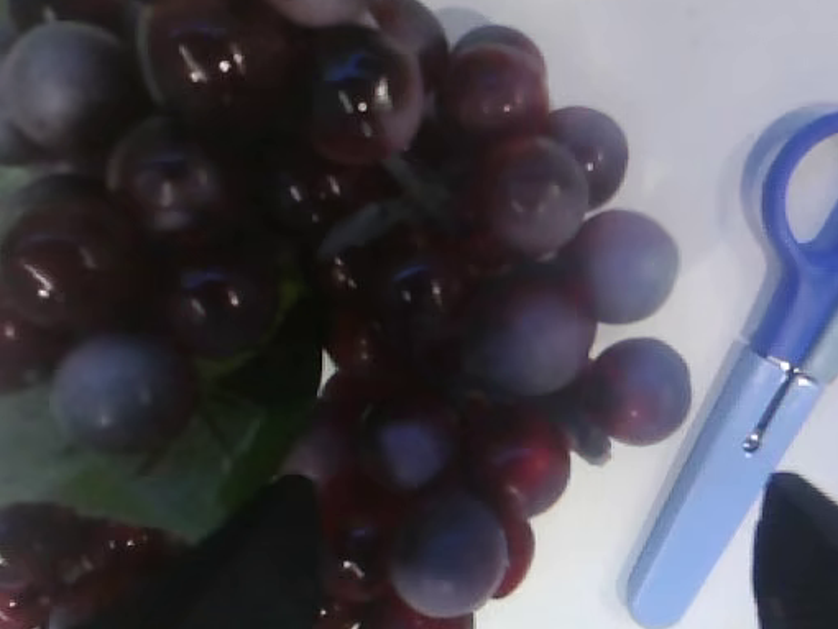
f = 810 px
> Report the distance the blue scissors at (804, 344) lies ahead of the fingertips along the gripper's heading. Tell me briefly.
I'd say 60 millimetres.
> How much should the claw move across and up or down to aim at the blue scissors at (804, 344)? Tell me briefly.
Shift it 58 millimetres to the right and 5 millimetres up.
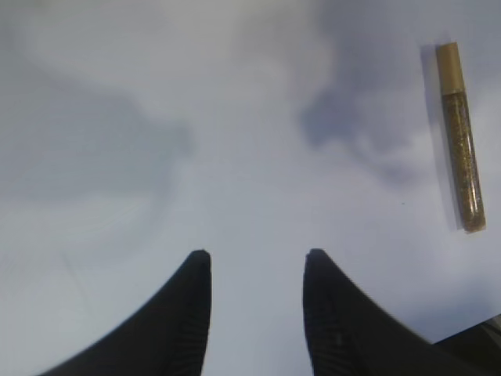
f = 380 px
> Report the distance the glue stick lies ahead of the fingertips along the gripper's heading. Tell me briefly.
I'd say 150 millimetres.
> How much should the claw move across and up or down to aim at the glue stick? Tell me briefly.
Shift it 136 millimetres to the right and 3 millimetres up.
